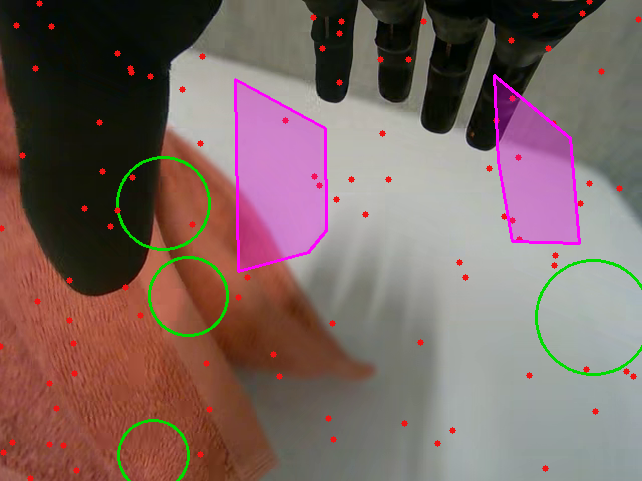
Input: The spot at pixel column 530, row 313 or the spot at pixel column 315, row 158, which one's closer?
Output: I'd say the spot at pixel column 530, row 313.
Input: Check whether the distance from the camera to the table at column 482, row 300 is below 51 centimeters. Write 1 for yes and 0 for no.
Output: 1
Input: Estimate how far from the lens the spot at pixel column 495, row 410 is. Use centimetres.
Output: Approximately 22.2 centimeters.
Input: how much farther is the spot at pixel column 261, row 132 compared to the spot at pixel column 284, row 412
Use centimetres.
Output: By about 26.4 centimeters.
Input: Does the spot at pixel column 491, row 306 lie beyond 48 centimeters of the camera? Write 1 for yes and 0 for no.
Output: 0
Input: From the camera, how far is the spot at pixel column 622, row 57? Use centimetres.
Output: The spot at pixel column 622, row 57 sits about 52.0 centimeters away.
